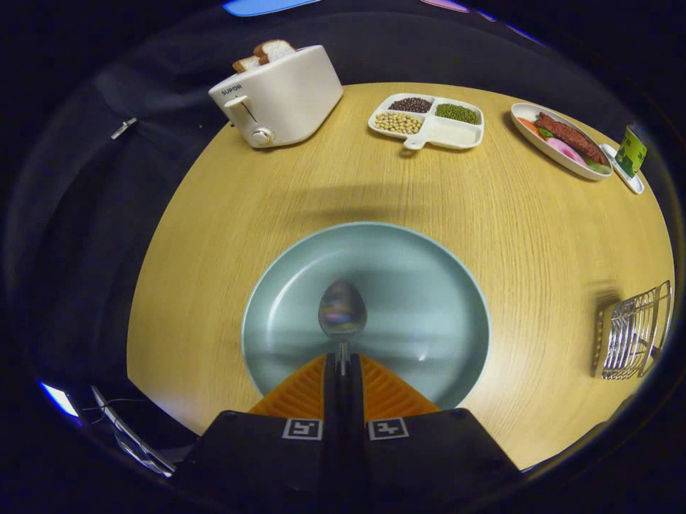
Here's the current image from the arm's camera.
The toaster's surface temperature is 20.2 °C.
Distance between pixel column 302, row 223 and the round light wooden table near column 226, row 235 please
Answer in centimetres. approx 11.6 centimetres
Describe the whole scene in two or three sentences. A gripper with orange fingers holds a spoon over a large pale blue-green dish on a light wooden table. Around it are a white toaster with bread, a divided dish of beans, an oval plate of food and a metal wire basket. The surroundings are dark.
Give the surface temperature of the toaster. 20.2 °C
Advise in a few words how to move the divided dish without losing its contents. Keep it level and move slowly.
What's farther from the viewpoint: the round pale blue-green plate near column 440, row 285 or pixel column 279, row 130? Pixel column 279, row 130, it's more distant.
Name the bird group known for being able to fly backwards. Hummingbirds
Could you estimate how far the white toaster near column 279, row 96 is from the camera (centimetres)? 22.3 centimetres or so.
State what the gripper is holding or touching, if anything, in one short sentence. The gripper is holding a metal spoon.
Estimate the true distance between the white toaster near column 279, row 96 and the round pale blue-green plate near column 440, row 285. Answer in centimetres. About 31.0 centimetres apart.
